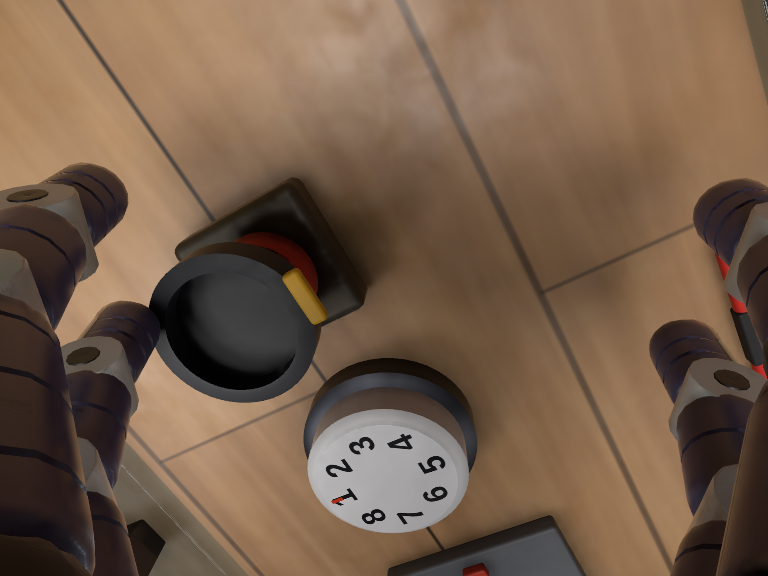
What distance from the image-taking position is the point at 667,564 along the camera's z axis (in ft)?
1.278

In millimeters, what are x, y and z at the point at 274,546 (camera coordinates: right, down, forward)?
(-88, 208, 407)

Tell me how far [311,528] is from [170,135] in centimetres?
30.3

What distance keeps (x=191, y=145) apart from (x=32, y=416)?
0.772 ft

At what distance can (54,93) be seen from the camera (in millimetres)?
275

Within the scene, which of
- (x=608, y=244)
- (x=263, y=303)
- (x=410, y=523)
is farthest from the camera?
(x=410, y=523)

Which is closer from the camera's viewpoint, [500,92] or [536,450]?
[500,92]

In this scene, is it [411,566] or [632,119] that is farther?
[411,566]

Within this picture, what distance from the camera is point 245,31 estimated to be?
0.257 metres

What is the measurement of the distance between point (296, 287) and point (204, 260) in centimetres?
4.1

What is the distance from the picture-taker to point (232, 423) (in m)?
0.359

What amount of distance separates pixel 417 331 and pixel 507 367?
64 millimetres

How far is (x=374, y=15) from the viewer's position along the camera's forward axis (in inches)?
9.86

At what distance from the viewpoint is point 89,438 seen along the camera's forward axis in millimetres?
148

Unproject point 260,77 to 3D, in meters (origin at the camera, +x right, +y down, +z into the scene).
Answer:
(-0.065, -0.110, 0.265)

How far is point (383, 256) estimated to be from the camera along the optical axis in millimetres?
301

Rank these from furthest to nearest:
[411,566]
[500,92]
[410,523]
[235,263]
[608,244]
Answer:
[411,566]
[410,523]
[608,244]
[500,92]
[235,263]

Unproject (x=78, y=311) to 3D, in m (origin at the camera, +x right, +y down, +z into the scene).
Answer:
(-0.199, 0.015, 0.329)

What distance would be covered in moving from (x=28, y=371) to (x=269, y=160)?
216 mm

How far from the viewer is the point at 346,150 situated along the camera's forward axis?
0.278 meters

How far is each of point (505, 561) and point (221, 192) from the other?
1.084 feet

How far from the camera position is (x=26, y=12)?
25.9 centimetres

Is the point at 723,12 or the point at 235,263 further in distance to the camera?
the point at 723,12
